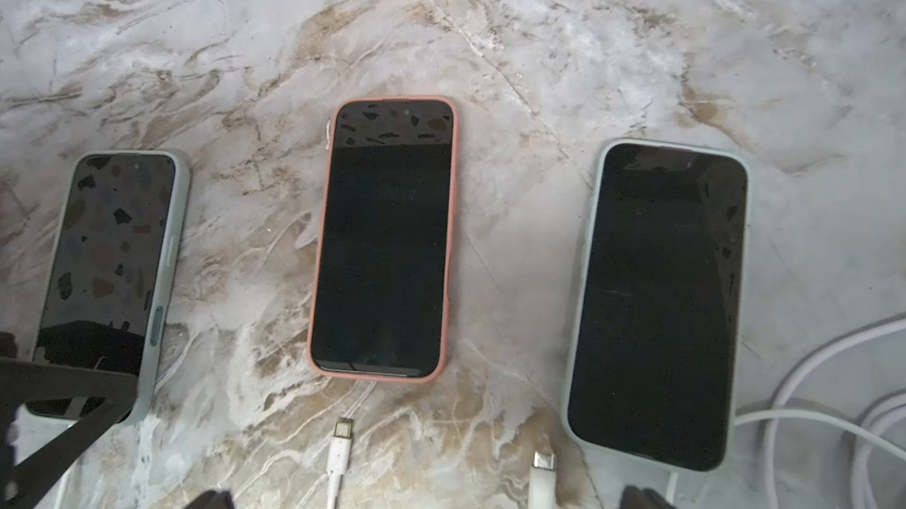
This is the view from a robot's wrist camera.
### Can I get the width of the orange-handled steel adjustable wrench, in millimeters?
no orange-handled steel adjustable wrench in view

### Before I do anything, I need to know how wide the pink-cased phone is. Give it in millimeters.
74 mm

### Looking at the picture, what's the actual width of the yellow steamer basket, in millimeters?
can't see any yellow steamer basket

